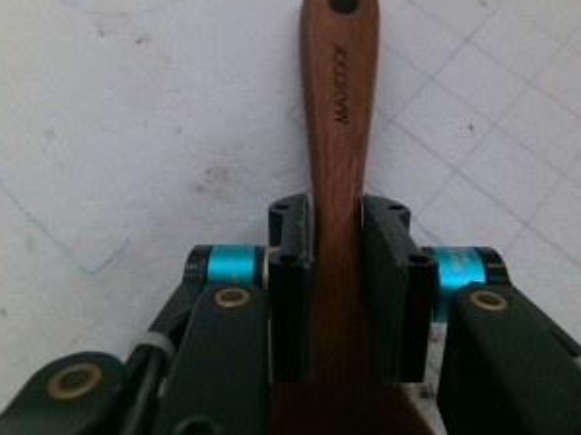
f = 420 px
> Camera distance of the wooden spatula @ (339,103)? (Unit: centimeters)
The camera is separated from the wooden spatula @ (339,103) by 10.1 centimeters.
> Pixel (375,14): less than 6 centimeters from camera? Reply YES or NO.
NO
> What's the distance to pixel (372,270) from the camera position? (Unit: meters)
Relative to the camera, pixel (372,270) sits at a depth of 0.087 meters.
